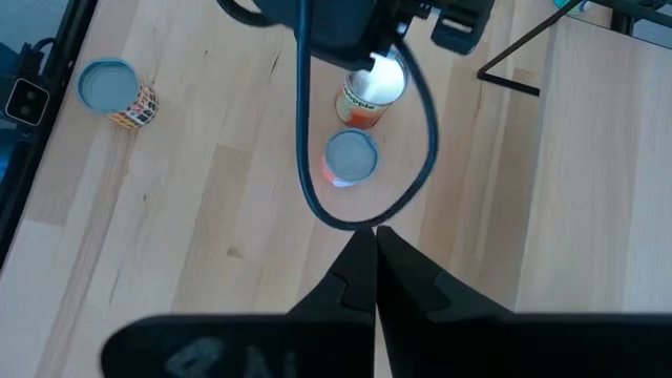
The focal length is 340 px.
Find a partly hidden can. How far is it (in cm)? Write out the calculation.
Pixel: (351, 153)
Endpoints: (322, 158), (378, 158)
Size in pixels = 378 - 322 = 56 px
True size ≈ 6.6 cm
Distance from the camera = focal length * true size / size in pixels = 340 * 6.6 / 56 = 40.1 cm
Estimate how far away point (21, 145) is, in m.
0.39
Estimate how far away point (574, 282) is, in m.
0.31
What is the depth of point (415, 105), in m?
0.47
